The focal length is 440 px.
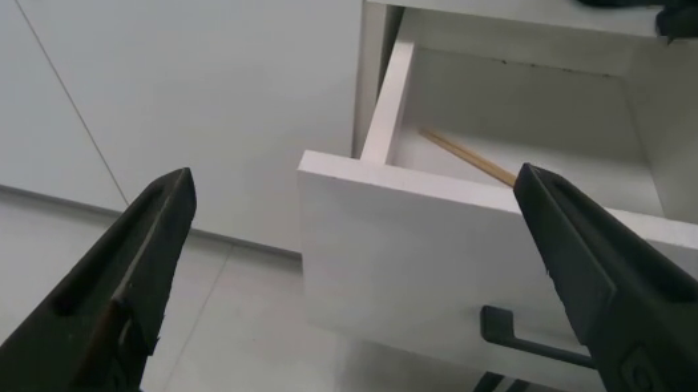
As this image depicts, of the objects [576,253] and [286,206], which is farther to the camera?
[286,206]

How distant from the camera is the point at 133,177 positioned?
632 mm

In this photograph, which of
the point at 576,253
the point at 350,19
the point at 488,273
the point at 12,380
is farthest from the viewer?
the point at 350,19

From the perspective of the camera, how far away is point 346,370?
64.7 centimetres

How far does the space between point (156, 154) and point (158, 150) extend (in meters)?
0.012

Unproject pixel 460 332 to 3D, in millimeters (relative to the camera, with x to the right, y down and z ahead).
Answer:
(85, 106, 341)

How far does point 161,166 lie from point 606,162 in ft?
1.849

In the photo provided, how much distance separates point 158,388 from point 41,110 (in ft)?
1.393

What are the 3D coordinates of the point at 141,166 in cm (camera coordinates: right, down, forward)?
(-29.8, -4.2, 60.8)

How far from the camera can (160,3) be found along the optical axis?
0.416 m

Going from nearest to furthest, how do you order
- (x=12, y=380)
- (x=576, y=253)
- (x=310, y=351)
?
(x=12, y=380) < (x=576, y=253) < (x=310, y=351)

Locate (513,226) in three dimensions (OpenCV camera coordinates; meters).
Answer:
(0.088, 0.017, 0.241)

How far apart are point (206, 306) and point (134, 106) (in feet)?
1.101

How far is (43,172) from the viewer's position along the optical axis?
684mm

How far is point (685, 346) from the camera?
0.240 feet

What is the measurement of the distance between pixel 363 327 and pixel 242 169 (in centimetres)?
28.7

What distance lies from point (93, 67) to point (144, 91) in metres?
0.063

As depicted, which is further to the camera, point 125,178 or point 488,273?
point 125,178

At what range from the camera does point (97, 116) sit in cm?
55.2

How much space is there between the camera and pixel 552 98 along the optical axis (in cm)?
57.5

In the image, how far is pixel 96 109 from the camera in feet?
1.778

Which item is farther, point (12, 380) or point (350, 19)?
point (350, 19)

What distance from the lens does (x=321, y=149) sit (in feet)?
1.666
